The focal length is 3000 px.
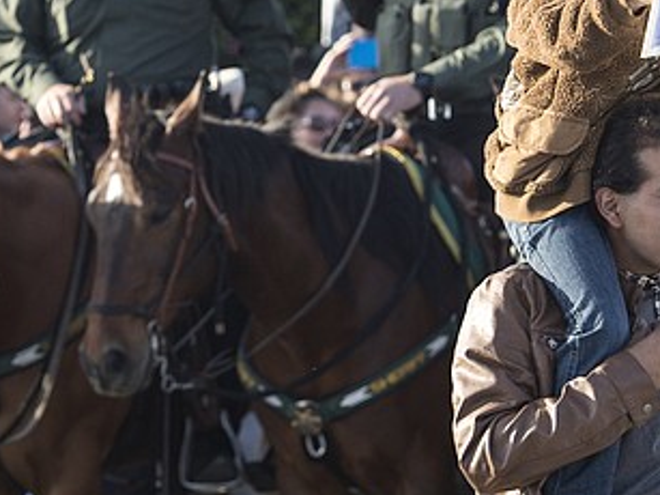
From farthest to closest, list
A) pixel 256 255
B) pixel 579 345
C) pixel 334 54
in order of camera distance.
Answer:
pixel 334 54 > pixel 256 255 > pixel 579 345

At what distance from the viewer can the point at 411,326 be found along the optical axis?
9.48 metres

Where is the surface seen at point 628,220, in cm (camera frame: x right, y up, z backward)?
(56, 5, -561)

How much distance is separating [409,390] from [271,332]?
0.47m

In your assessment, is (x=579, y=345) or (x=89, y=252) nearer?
(x=579, y=345)

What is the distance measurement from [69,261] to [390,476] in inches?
50.6

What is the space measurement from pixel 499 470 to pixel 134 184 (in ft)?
12.5

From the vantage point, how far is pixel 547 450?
5.36 metres

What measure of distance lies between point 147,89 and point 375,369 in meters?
1.48

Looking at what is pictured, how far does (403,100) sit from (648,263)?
4011 mm

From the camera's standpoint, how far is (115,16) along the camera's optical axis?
10463 mm

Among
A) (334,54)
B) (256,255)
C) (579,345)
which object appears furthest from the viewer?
(334,54)

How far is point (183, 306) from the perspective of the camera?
30.4ft

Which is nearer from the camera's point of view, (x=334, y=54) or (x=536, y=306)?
(x=536, y=306)

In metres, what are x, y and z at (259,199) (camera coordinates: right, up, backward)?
(-0.22, 0.15, -9.38)

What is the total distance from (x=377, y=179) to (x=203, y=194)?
65 centimetres

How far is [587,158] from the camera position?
18.6ft

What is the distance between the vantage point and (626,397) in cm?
538

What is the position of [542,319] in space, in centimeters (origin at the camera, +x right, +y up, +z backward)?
(40, -13, -560)

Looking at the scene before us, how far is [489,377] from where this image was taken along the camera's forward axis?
550 cm

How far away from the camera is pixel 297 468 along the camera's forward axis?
955cm

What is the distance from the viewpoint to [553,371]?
5.56 meters
